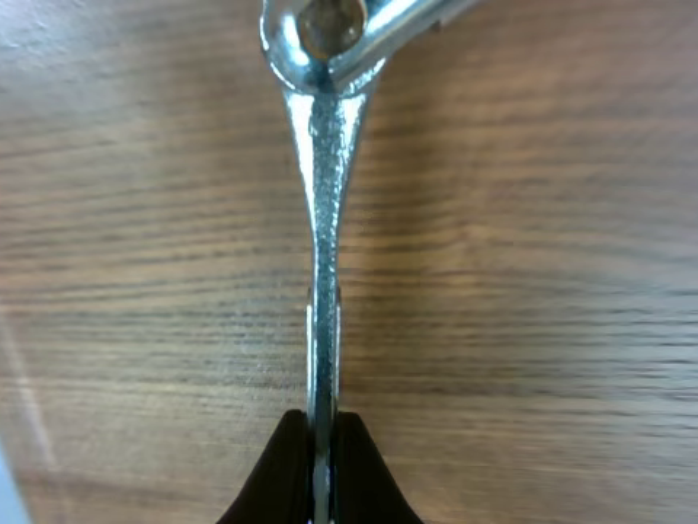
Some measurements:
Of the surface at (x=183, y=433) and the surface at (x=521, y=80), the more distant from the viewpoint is the surface at (x=183, y=433).
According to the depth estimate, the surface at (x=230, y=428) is 4.4 in from the camera.
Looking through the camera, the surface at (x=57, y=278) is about 4.0 in away.
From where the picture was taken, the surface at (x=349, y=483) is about 2.5 in away.
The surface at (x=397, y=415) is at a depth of 4.0 in.
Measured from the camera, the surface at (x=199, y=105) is 3.2 in away.
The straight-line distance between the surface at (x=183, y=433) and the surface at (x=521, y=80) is 4.2 in.
